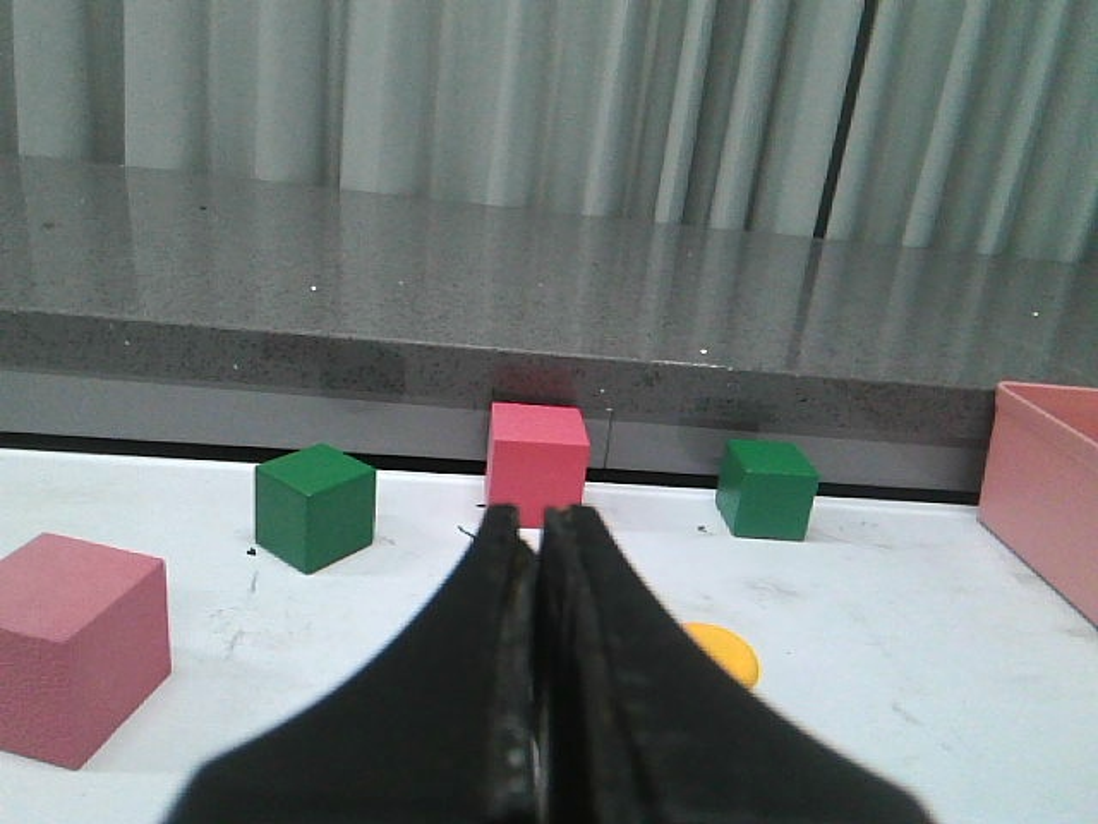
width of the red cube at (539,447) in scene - 6 cm
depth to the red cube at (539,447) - 51 cm
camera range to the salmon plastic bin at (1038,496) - 54 cm
